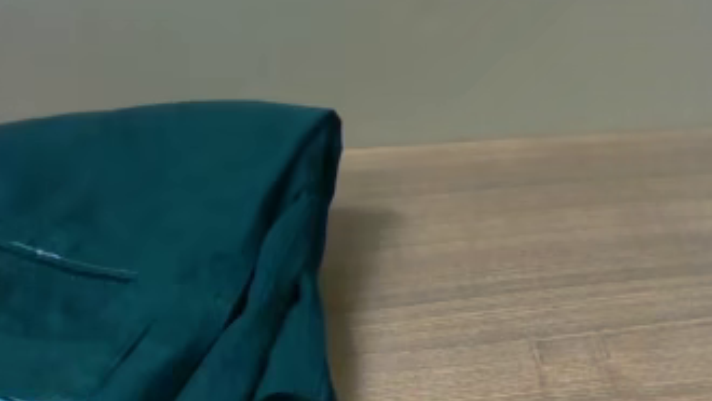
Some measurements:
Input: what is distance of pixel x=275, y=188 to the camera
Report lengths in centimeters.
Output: 40.1cm
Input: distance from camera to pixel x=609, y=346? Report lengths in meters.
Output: 0.361m
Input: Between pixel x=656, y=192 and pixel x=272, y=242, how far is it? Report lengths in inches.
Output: 11.7in
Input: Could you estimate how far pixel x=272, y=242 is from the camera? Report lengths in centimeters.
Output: 37.7cm
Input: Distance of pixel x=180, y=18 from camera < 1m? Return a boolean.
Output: true
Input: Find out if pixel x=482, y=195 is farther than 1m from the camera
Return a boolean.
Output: false
